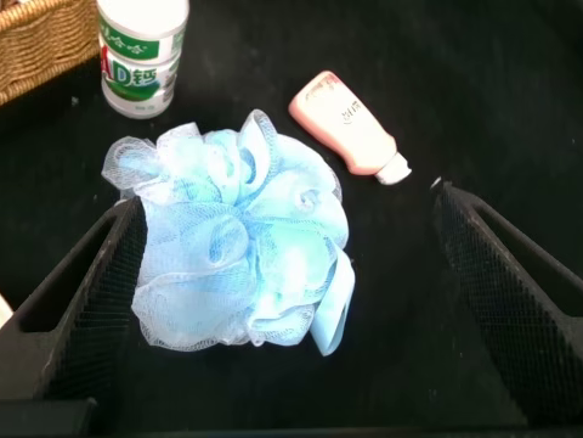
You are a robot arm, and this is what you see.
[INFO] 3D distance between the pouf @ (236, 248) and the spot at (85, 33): 203 millimetres
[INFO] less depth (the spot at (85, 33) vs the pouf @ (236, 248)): The pouf @ (236, 248)
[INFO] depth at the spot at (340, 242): 228 millimetres
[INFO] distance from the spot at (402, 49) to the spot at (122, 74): 309 millimetres
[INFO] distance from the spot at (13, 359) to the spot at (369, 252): 292 millimetres
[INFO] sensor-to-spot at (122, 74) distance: 240 millimetres
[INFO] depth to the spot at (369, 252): 332 millimetres
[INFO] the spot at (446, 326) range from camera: 339 millimetres
